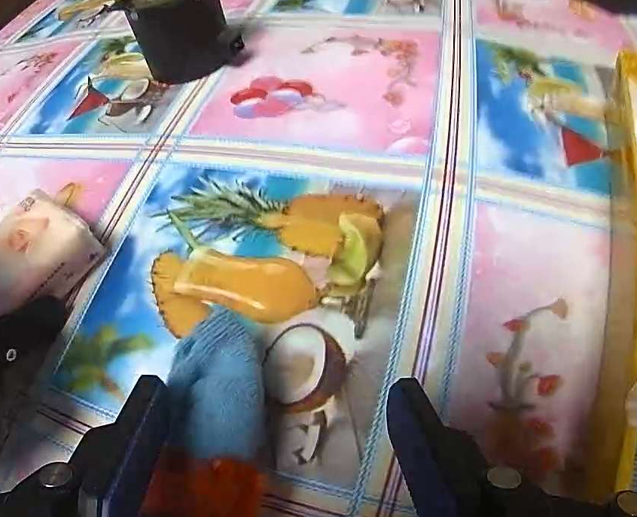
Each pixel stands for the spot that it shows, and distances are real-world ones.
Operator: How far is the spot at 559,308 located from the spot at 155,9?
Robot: 25.2 cm
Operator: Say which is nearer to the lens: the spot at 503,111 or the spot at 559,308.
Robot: the spot at 559,308
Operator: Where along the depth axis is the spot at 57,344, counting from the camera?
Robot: 17.3 cm
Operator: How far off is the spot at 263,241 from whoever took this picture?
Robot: 19.2 cm
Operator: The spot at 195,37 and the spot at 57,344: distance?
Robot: 18.9 cm
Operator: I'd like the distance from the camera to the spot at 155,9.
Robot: 22.5 cm
